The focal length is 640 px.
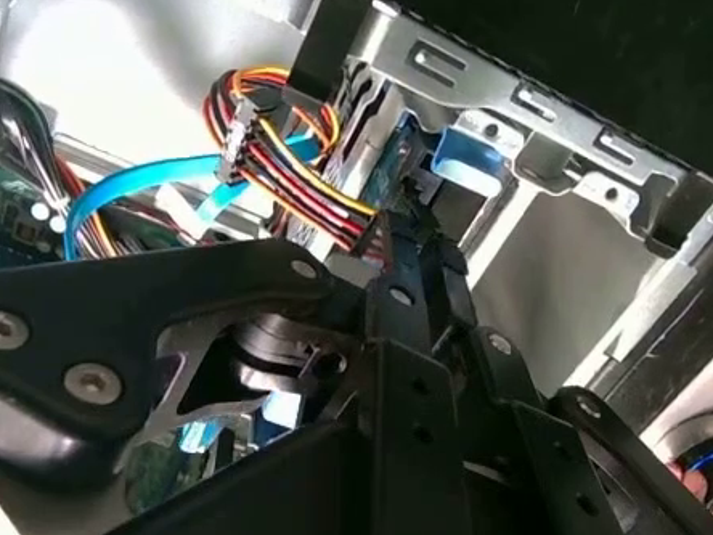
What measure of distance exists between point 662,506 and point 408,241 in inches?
2.85

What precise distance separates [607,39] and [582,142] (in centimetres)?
2.3

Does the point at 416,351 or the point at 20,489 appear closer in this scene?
the point at 20,489

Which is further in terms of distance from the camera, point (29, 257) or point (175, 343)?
point (29, 257)

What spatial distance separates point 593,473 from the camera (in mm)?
90

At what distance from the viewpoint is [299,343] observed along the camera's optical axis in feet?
0.355

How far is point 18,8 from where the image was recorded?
0.911 ft

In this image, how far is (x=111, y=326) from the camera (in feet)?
0.262

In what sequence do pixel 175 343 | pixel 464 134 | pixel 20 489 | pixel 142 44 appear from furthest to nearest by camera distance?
pixel 142 44 > pixel 464 134 > pixel 175 343 > pixel 20 489

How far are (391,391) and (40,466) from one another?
4.3 centimetres

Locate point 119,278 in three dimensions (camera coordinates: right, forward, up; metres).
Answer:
(-0.033, 0.088, -0.002)

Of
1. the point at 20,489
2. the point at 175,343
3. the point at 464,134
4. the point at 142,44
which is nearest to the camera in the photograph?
the point at 20,489

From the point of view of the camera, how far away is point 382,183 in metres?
0.166

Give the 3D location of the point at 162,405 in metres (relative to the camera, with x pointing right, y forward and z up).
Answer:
(-0.028, 0.092, -0.020)

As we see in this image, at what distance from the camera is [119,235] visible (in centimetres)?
25.9

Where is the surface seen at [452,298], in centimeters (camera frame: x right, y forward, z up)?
(2.0, 13.2, -0.6)

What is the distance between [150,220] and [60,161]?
40mm

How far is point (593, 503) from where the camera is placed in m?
0.084

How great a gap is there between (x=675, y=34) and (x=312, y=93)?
7.2 cm

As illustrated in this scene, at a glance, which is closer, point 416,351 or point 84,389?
point 84,389

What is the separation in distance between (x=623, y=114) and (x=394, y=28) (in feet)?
0.165

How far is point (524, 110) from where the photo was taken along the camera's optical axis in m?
0.135

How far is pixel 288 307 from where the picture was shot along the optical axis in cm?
10.6
